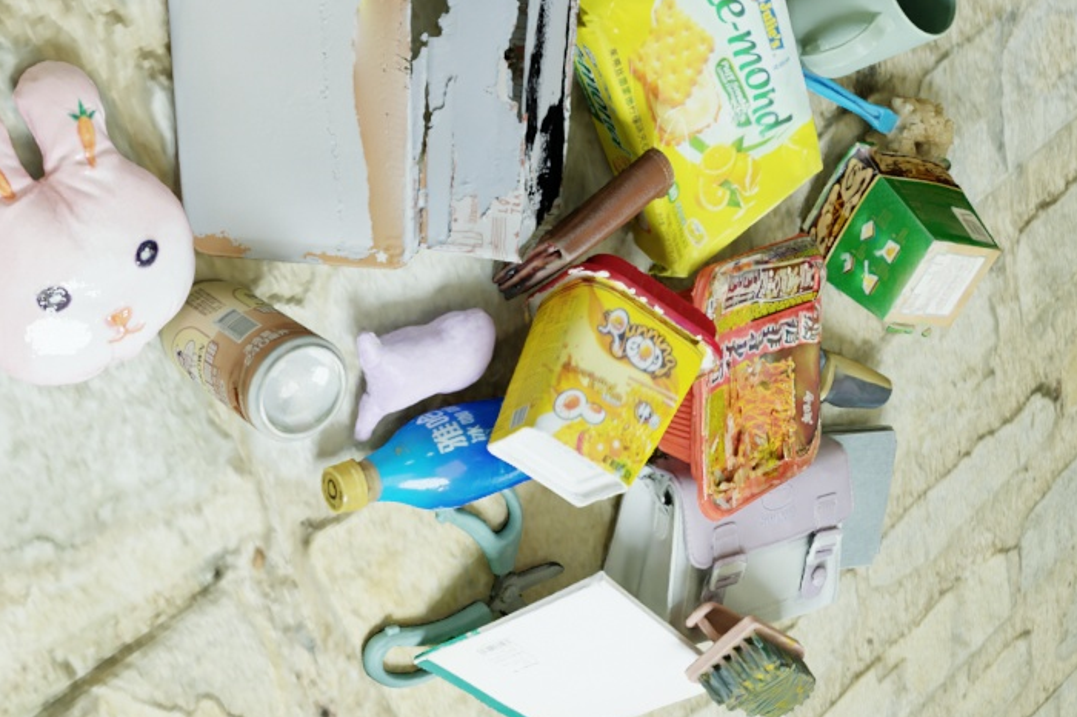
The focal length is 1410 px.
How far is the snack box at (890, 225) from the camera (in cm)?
110.0
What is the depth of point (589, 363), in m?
0.832
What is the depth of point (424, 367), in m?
0.875
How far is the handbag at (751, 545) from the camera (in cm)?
110.4
